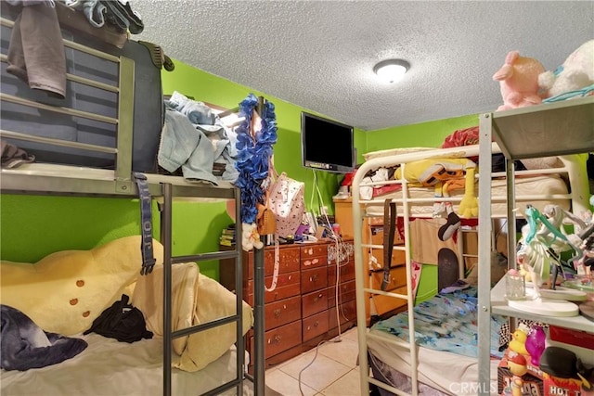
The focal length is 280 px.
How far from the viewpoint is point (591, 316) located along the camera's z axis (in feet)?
2.29

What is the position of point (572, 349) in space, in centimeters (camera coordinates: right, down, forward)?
(86, 47, 86)

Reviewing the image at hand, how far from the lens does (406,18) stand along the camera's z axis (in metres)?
1.83

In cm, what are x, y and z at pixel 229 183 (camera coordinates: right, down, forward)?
(-35, -8, 145)

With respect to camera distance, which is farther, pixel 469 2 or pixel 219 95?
pixel 219 95

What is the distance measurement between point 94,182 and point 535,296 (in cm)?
149

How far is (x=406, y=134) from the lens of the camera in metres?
4.05

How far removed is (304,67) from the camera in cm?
246

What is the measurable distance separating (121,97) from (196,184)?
0.45 m

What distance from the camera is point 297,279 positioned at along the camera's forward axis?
2.75 m

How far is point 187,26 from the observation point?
6.31 ft

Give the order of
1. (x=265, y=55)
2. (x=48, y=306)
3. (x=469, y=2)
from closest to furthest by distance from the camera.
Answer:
(x=48, y=306)
(x=469, y=2)
(x=265, y=55)

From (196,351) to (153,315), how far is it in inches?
18.1

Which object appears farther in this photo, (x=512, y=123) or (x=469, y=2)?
(x=469, y=2)

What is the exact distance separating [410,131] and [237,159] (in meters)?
3.30

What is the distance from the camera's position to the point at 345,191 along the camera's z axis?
370 cm

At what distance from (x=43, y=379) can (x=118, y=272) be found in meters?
0.50

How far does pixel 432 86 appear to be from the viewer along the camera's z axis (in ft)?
9.28

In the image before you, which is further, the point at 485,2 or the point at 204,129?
the point at 485,2

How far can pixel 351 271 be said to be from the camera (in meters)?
3.36

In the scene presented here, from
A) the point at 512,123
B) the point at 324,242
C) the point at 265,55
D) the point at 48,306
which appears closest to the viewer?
the point at 512,123

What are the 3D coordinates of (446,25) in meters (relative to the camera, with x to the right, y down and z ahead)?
(1.04, -1.19, 1.91)

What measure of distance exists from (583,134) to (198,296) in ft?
5.98
